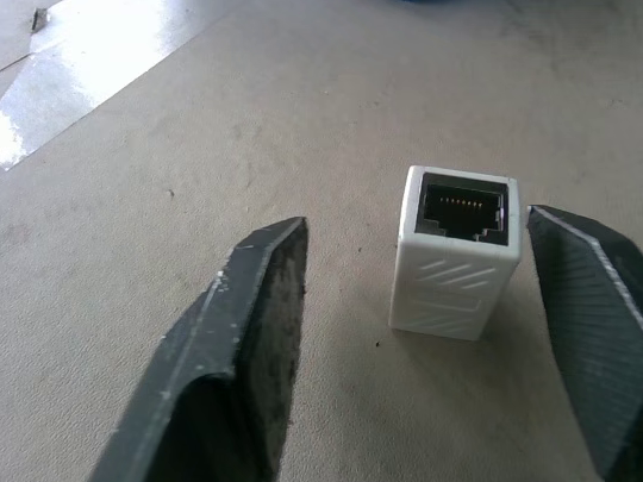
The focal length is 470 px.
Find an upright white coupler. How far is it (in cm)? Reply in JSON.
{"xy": [457, 250], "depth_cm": 7.8}
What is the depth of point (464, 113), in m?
0.15
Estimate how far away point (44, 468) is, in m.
0.09
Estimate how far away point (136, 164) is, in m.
0.13
